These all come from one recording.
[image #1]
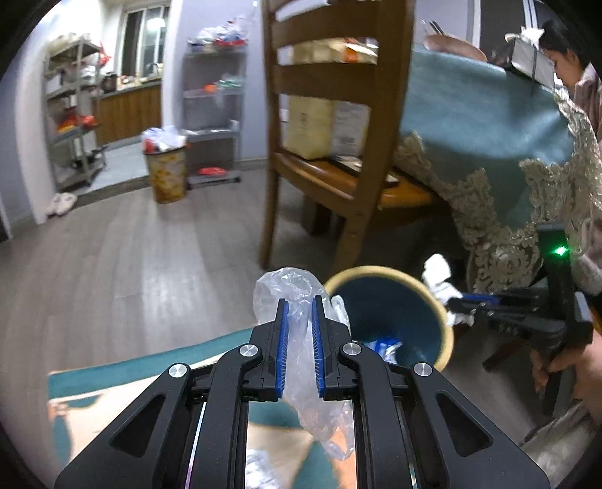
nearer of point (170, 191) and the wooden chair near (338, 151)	wooden chair near (338, 151)
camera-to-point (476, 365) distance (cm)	53
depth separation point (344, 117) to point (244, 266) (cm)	36
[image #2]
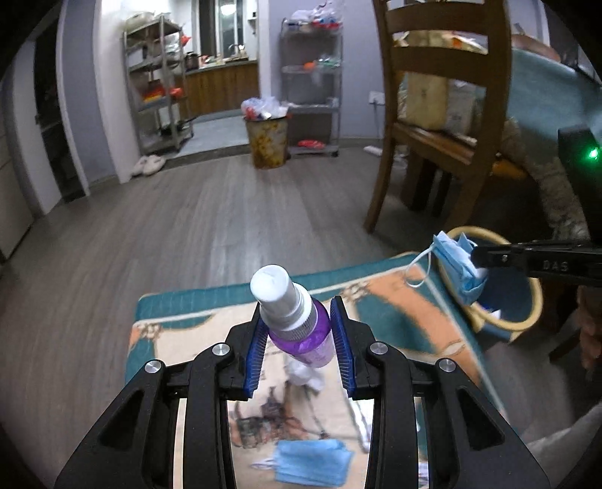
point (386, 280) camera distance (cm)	35
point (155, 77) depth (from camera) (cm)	161
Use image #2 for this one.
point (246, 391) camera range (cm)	6
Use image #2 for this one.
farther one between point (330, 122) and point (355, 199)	point (330, 122)
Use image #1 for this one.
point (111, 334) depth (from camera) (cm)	48
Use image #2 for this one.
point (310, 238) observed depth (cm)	79
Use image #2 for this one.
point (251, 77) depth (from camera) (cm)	235
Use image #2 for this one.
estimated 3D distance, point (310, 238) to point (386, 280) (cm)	46
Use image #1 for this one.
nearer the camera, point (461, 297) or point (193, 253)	point (461, 297)
